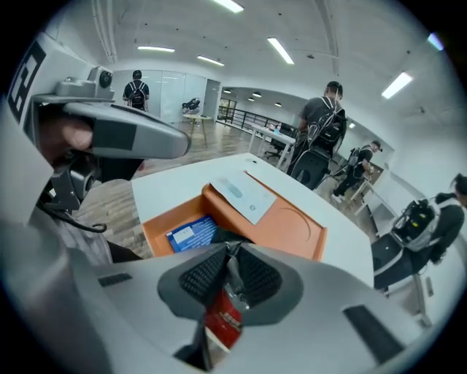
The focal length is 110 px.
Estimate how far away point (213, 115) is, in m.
4.898
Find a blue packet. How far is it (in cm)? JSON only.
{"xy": [191, 234], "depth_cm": 18.7}
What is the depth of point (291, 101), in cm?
339.3
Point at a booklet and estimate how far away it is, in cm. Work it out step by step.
Location: (244, 192)
Edge pixels: (224, 175), (266, 212)
Apparent span = √((266 - 224)² + (212 - 175)²) = 56 px
True span ≈ 11.6 cm
Depth = focal length · true span / apparent span = 110 · 11.6 / 56 = 22.8 cm
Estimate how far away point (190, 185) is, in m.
0.320
